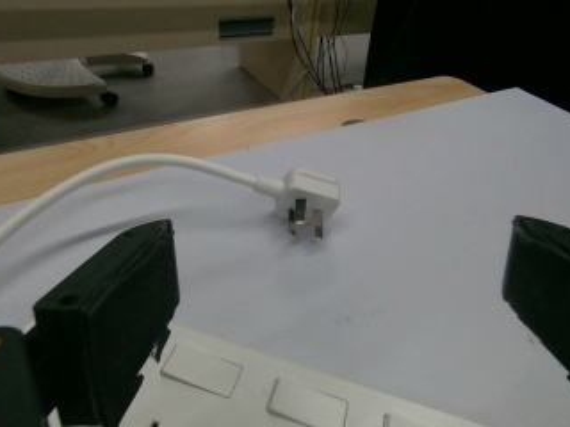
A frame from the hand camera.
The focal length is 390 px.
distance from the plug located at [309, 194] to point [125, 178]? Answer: 13.6 centimeters
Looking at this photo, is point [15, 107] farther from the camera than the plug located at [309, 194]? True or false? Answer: true
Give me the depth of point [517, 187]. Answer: 31.8 centimeters
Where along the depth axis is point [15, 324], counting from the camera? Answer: 18.9 centimeters
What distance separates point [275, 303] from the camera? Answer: 21.1 centimeters
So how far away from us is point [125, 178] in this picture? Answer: 27.9 centimeters
